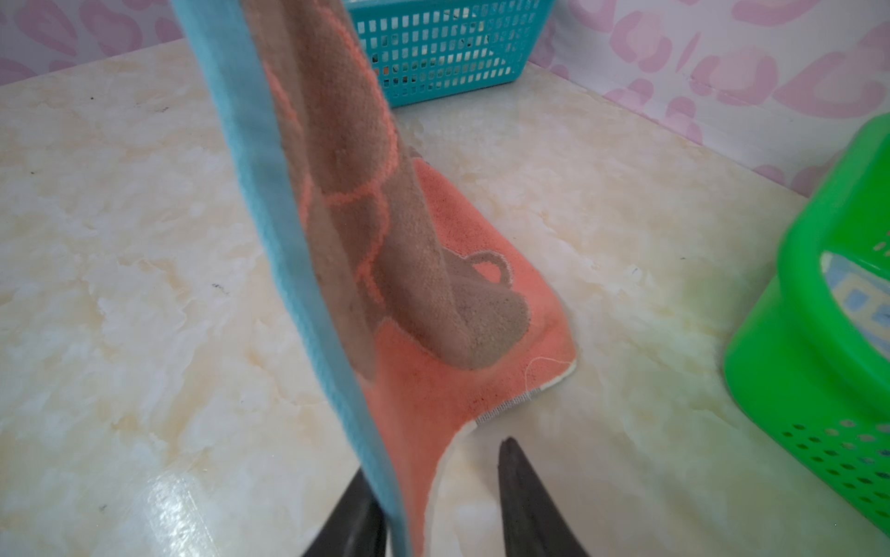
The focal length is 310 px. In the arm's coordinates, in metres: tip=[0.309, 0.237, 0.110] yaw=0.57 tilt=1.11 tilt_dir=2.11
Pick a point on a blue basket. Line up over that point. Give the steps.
Blue basket: at (440, 47)
Where the gripper would land: (431, 488)
Offset right in the image ≈ 0.005 m
Offset up in the image ≈ 0.359 m
Image right, in the arm's axes = (cos(yaw), sin(yaw)) = (cos(0.57), sin(0.57)) = (0.842, 0.540)
Image up, in the arm's axes = (-sin(yaw), cos(yaw)) = (-0.540, 0.842)
Move = offset right * image right + offset up * image up = 0.005 * (0.842, 0.540) + 0.359 * (-0.540, 0.842) = (-0.190, 0.305) m
Target = tip + move = (0.309, 0.237) + (-0.190, 0.305) = (0.119, 0.542) m
Distance to move = sqrt((-0.190)^2 + 0.305^2) = 0.359 m
Lined up before the move (within 0.02 m)? 0.359 >= 0.02, so no
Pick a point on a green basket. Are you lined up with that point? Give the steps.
Green basket: at (808, 374)
Where the gripper would land: (431, 488)
Offset right in the image ≈ 0.175 m
Offset up in the image ≈ 0.036 m
Image right, in the arm's axes = (cos(yaw), sin(yaw)) = (cos(0.57), sin(0.57)) = (0.842, 0.540)
Image up, in the arm's axes = (-sin(yaw), cos(yaw)) = (-0.540, 0.842)
Move = offset right * image right + offset up * image up = 0.175 * (0.842, 0.540) + 0.036 * (-0.540, 0.842) = (0.128, 0.125) m
Target = tip + move = (0.309, 0.237) + (0.128, 0.125) = (0.437, 0.362) m
Distance to move = sqrt(0.128^2 + 0.125^2) = 0.179 m
Lined up (within 0.02 m)? 0.179 >= 0.02, so no
